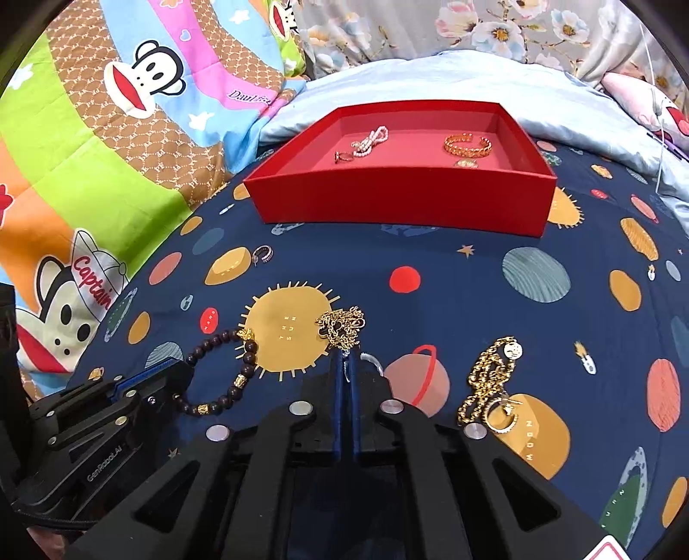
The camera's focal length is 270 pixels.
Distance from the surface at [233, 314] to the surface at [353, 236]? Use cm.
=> 10.5 centimeters
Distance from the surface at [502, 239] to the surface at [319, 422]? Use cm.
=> 16.4 centimeters
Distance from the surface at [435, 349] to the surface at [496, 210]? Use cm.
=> 10.2 centimeters
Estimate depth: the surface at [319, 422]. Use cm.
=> 7.6 centimeters
